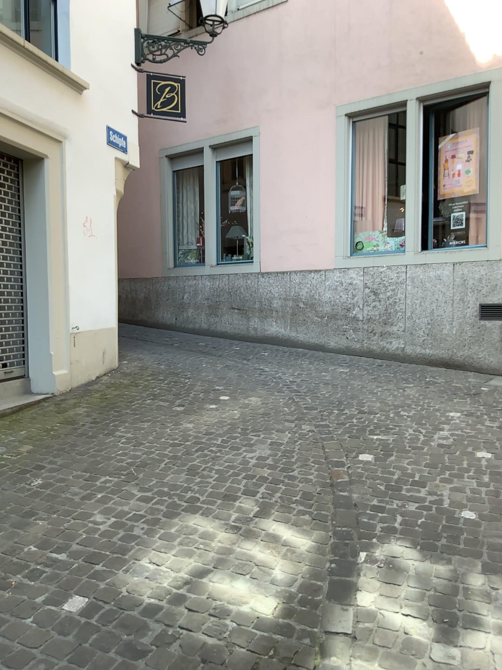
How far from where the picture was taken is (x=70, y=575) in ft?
7.77

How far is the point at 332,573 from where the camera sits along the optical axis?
2.41m

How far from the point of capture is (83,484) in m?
3.30

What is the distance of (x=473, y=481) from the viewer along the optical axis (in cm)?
328

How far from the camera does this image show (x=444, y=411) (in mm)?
4652

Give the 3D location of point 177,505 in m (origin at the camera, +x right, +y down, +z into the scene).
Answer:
(-0.41, 0.94, 3.04)

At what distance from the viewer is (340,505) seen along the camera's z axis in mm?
3047

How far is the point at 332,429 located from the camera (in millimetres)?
4305

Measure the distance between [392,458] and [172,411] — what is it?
193 cm

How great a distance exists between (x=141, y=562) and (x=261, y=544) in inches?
22.3

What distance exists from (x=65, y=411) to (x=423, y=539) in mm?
3215

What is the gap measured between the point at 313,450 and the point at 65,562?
191cm

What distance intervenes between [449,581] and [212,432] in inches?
88.3

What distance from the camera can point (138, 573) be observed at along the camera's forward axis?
7.86ft

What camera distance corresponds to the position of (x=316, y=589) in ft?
7.54

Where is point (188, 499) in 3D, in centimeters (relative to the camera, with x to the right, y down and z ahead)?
(-36, 93, 311)

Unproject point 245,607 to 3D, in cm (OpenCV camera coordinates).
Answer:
(-2, 108, 218)
